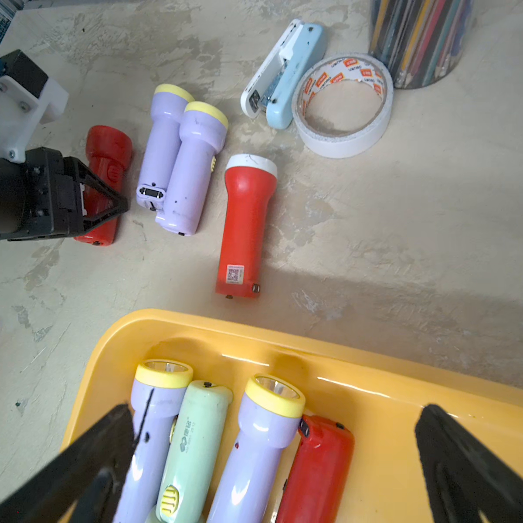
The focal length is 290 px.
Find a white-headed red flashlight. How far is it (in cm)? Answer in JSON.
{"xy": [247, 216], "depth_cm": 25.9}
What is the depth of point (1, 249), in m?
0.392
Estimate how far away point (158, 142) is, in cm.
30.3
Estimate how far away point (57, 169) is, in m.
0.247
